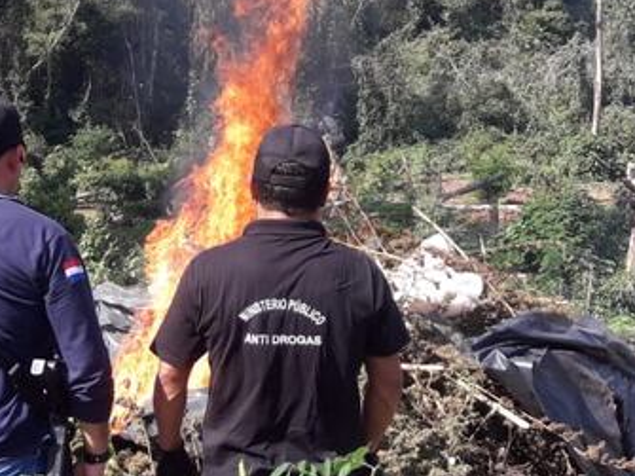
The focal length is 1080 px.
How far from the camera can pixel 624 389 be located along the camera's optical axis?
5.32 m

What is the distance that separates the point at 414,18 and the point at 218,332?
2904 centimetres

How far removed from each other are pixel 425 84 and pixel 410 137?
1.40 metres

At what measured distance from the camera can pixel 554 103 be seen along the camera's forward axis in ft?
95.9

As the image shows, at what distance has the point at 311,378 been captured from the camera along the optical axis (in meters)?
2.55

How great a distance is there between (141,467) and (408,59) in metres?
24.8

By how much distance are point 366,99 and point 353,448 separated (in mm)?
25187

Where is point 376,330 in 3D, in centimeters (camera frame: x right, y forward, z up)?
(14, 261, -22)

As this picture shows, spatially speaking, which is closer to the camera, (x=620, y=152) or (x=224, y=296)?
(x=224, y=296)

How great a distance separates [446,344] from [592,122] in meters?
25.0

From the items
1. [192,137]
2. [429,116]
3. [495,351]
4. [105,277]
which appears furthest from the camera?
[429,116]

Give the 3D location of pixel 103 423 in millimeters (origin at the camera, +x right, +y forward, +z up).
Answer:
(-515, 2563, -448)

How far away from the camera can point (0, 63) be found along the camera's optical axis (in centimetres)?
2290

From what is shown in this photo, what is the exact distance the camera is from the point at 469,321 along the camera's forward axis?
18.9 ft

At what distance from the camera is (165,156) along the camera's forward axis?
22440mm

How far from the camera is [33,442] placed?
2.48 m

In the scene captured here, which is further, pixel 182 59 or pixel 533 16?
pixel 533 16

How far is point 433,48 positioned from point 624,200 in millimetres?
13157

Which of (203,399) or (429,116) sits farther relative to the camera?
(429,116)

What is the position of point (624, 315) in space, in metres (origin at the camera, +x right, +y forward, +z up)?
(3.14, 11.57, -0.81)

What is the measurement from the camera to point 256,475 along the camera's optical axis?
102 inches

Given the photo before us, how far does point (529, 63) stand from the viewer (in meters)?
30.7

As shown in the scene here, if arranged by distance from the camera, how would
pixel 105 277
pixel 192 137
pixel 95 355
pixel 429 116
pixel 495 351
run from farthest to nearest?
pixel 429 116 → pixel 192 137 → pixel 105 277 → pixel 495 351 → pixel 95 355
